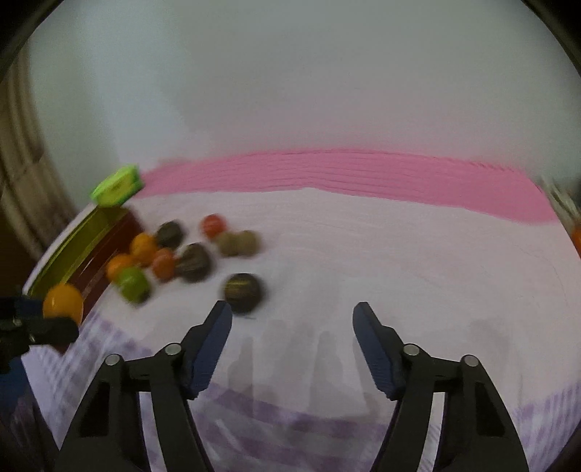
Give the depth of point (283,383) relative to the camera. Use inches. 4.9
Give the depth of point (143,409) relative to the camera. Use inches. 4.3
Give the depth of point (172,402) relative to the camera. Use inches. 1.8
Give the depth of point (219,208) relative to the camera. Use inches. 11.5
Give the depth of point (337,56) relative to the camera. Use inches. 10.4
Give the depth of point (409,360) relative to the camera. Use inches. 2.6
